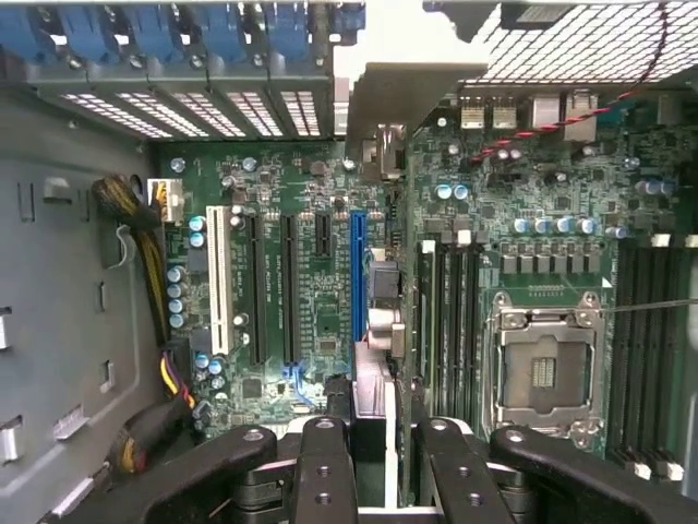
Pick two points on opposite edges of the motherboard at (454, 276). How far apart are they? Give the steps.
Real span ~ 27.4 cm
Edges: (168, 271), (619, 280)
Span in the image = sqrt((619 - 168)**2 + (280 - 271)**2) = 451 px
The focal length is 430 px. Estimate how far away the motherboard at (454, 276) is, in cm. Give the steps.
Distance from the camera = focal length * real span / span in the image = 430 * 27.4 / 451 = 26.1 cm
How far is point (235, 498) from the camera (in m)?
0.094
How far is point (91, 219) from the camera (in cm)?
19.3
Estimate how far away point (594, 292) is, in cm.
26.5
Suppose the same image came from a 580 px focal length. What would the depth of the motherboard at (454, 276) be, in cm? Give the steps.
Distance from the camera = focal length * real span / span in the image = 580 * 27.4 / 451 = 35.2 cm
